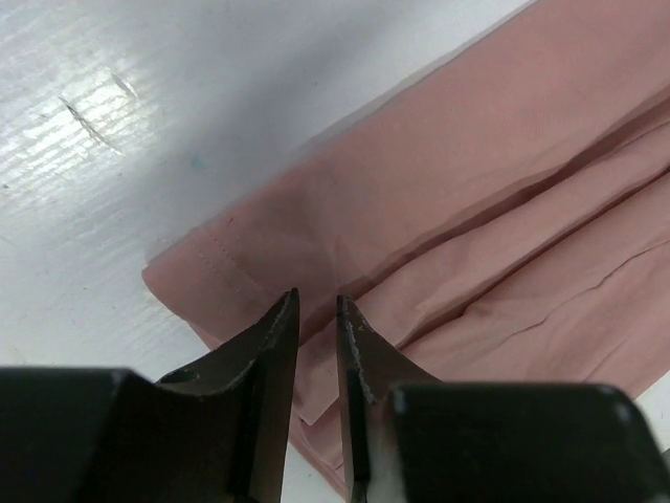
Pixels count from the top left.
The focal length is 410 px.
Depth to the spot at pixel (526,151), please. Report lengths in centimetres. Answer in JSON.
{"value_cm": 17.3}
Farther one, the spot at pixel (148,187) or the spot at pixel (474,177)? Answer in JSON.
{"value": "spot at pixel (474,177)"}
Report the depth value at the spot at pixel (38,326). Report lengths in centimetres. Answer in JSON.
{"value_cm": 13.7}
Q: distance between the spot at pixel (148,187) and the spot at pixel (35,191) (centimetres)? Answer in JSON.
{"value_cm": 3.2}
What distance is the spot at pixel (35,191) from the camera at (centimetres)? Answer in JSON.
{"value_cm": 12.3}
